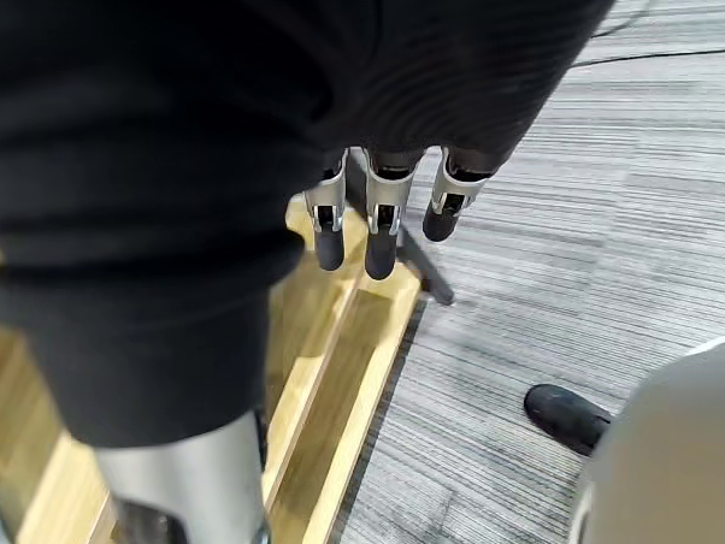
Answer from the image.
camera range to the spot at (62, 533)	21.6 cm
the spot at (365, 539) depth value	52.7 cm
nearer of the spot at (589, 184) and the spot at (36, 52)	the spot at (36, 52)
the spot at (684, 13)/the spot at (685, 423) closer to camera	the spot at (685, 423)
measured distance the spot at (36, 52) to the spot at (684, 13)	86.1 cm
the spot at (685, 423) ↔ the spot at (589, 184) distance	52.2 cm
